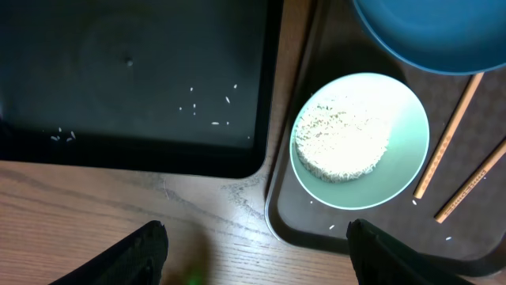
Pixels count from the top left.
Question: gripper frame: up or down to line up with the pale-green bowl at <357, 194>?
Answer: down

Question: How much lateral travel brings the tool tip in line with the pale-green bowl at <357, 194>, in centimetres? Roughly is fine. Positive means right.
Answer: +10

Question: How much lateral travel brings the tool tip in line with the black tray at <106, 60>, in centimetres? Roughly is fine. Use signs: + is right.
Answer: -14

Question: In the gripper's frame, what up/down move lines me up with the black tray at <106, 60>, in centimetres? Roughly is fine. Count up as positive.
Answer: +4

